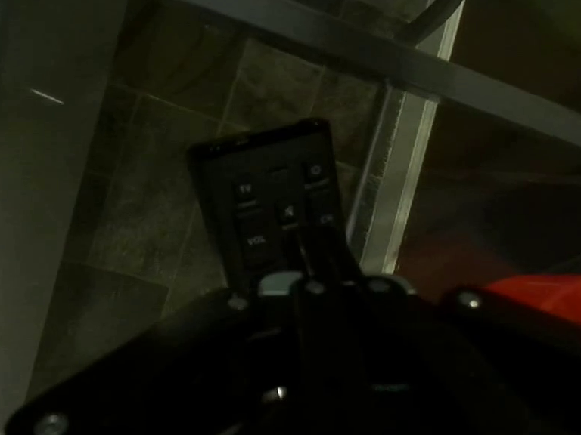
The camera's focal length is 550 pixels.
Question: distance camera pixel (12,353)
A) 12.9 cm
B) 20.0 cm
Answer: B

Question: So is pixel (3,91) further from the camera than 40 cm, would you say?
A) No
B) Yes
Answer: A

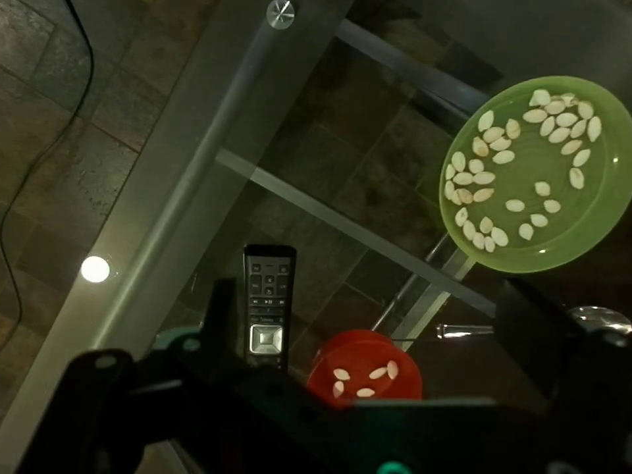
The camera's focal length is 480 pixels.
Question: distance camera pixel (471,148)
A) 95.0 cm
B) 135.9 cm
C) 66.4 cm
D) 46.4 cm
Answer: D

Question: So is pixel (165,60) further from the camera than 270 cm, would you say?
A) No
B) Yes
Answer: A

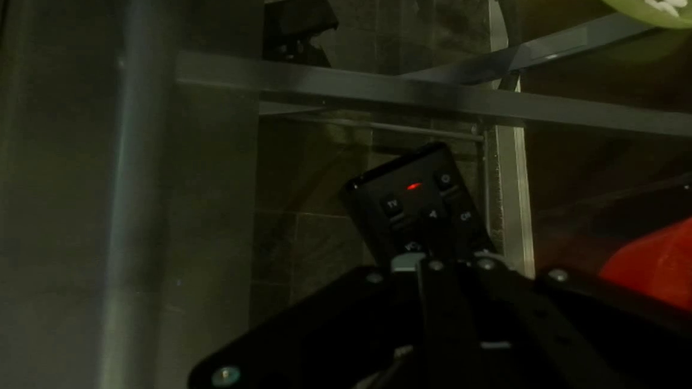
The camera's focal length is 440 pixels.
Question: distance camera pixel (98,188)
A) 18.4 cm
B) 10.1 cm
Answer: A

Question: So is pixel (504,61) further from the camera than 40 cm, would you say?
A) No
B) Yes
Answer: B

